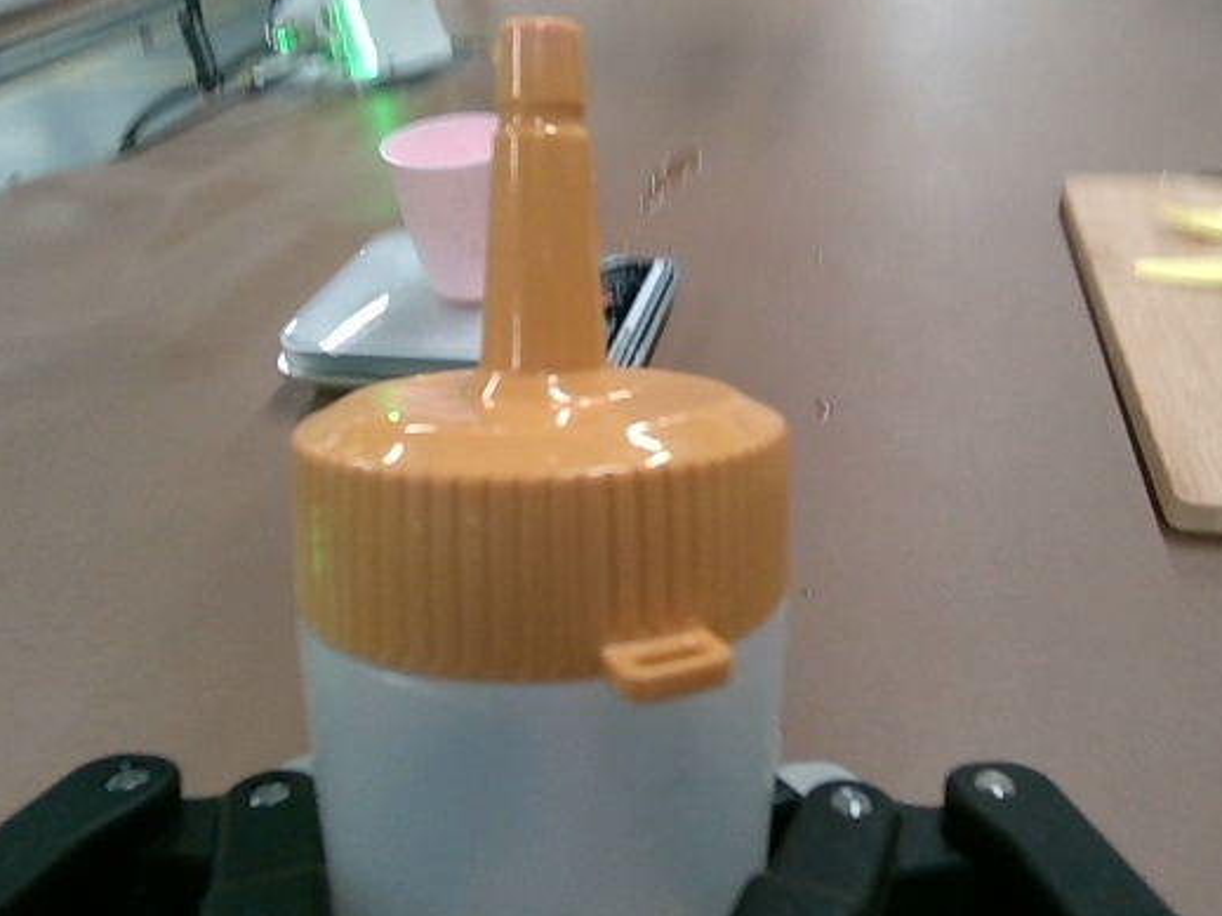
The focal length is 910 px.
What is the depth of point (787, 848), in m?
0.105
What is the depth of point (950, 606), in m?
0.347
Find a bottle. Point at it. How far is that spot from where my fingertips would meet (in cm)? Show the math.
Where the fingertips would meet: at (581, 712), depth ~ 16.4 cm
Bottle: at (542, 519), depth ~ 7.2 cm
Forward = object depth - fingertip depth = 7.2 - 16.4 = -9.2 cm
Right of the fingertips ~ 0.3 cm
Down from the fingertips ~ -4.9 cm
Straight-line distance = sqrt(forward**2 + right**2 + down**2) = sqrt((-9.2)**2 + 0.3**2 + (-4.9)**2) = 10.4 cm
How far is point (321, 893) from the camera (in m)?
0.090
